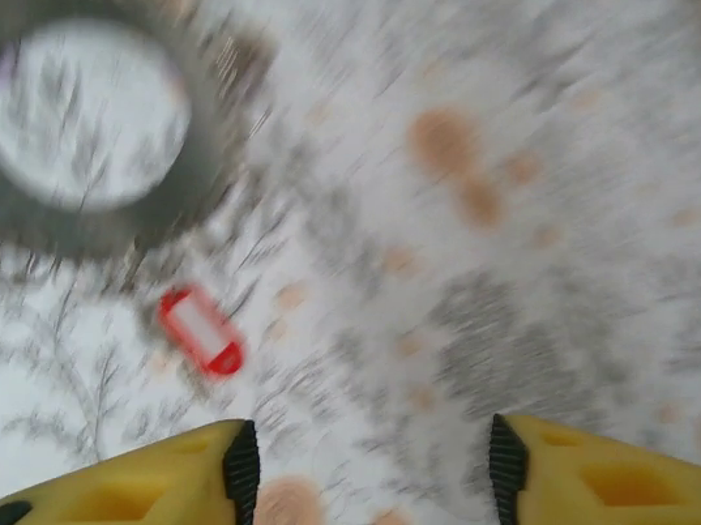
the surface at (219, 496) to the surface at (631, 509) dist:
2.2 in
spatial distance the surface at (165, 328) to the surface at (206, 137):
3.8 in
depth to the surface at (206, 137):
10.1 in
